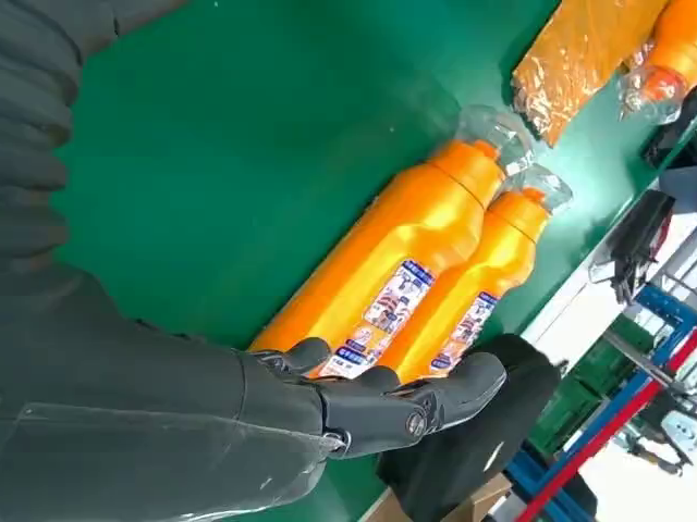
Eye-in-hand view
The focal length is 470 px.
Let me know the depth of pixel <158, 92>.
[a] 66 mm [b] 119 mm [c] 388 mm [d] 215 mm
d
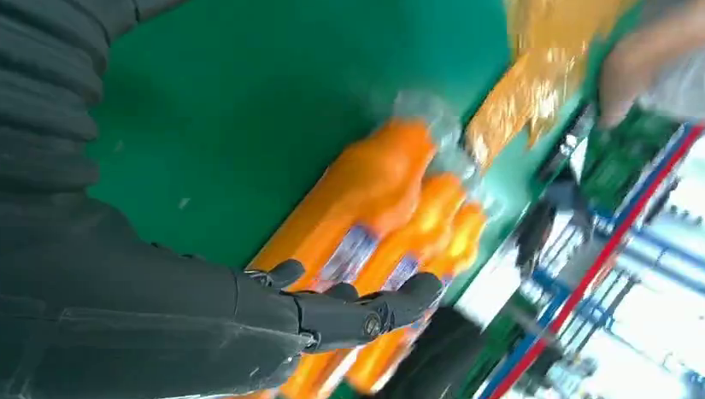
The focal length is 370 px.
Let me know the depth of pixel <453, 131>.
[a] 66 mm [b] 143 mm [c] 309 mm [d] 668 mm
c
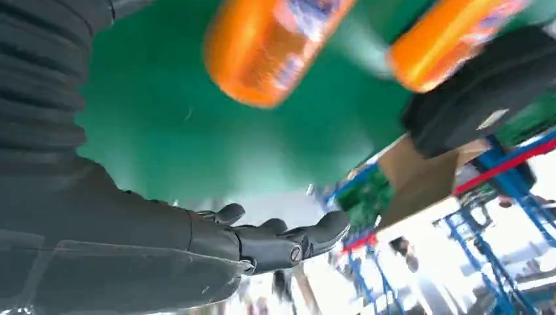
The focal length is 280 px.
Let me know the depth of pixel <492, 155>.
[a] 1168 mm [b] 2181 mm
b
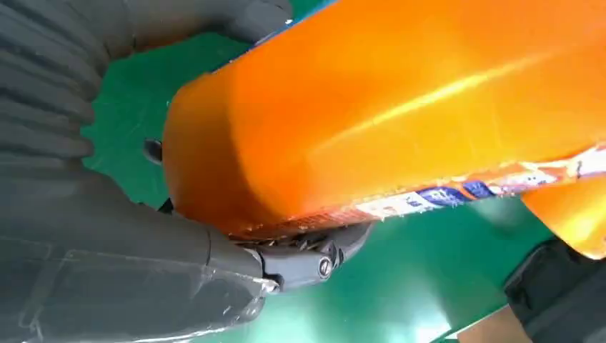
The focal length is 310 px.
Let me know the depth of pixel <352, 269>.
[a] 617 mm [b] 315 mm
b
